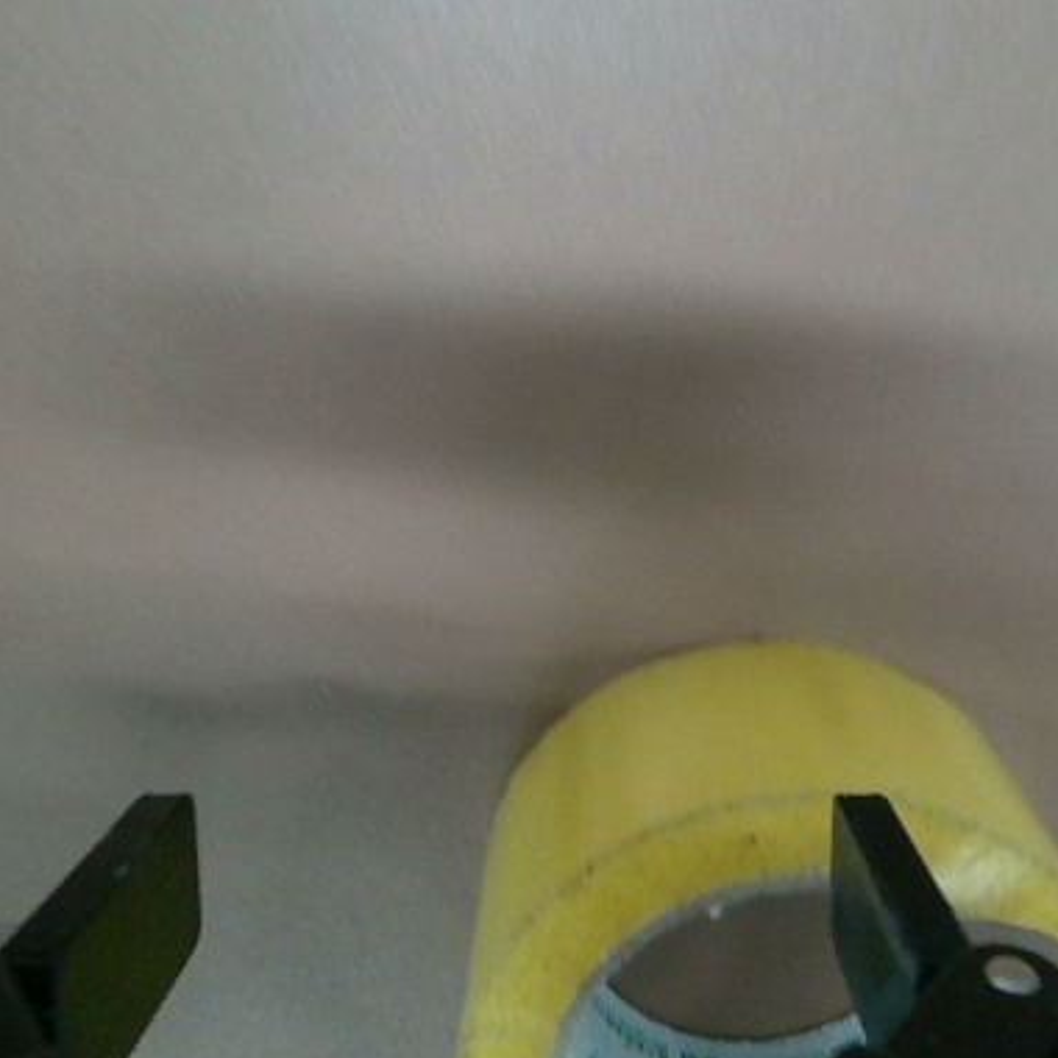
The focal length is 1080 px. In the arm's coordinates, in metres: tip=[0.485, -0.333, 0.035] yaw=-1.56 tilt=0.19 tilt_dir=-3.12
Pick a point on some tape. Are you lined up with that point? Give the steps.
Tape: at (772, 800)
Going straight down, the gripper lands at: (528, 684)
Error right in the picture: about 0.037 m
Error up in the picture: about 0.008 m (as if seen from straight overhead; perspective puts the point's pixel below the landing spot)
Picture right, in the arm's axes = (cos(yaw), sin(yaw)) = (cos(-1.56), sin(-1.56)) = (0.011, -1.000)
Picture up, in the arm's axes = (-sin(yaw), cos(yaw)) = (1.000, 0.011)
Move = error right * picture right + error up * picture up = 0.037 * (0.011, -1.000) + 0.008 * (1.000, 0.011) = (0.008, -0.037) m
Goal = tip + move = (0.485, -0.333) + (0.008, -0.037) = (0.493, -0.370) m
Distance to move = sqrt(0.008^2 + (-0.037)^2) = 0.038 m
Lined up (within 0.02 m)? 0.038 >= 0.02, so no
